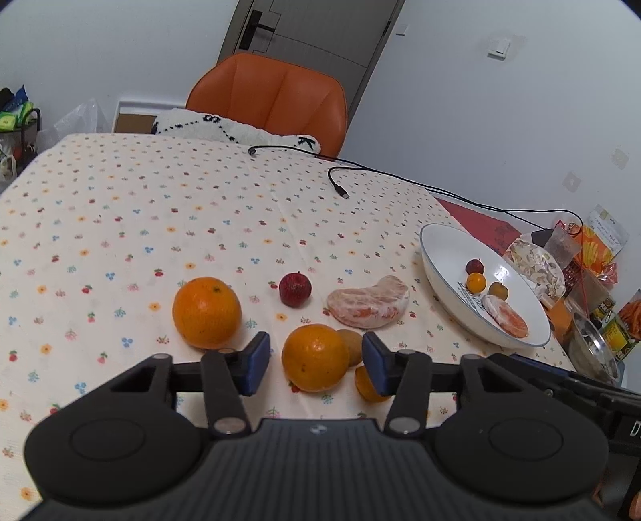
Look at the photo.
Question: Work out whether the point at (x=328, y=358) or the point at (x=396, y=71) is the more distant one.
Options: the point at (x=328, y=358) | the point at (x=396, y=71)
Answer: the point at (x=396, y=71)

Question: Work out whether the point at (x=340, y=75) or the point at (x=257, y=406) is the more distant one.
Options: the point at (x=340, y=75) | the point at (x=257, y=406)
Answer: the point at (x=340, y=75)

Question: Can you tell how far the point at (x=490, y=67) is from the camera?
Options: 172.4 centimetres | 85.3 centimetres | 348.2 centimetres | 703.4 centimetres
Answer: 85.3 centimetres

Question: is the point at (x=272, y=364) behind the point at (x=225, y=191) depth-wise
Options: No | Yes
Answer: No

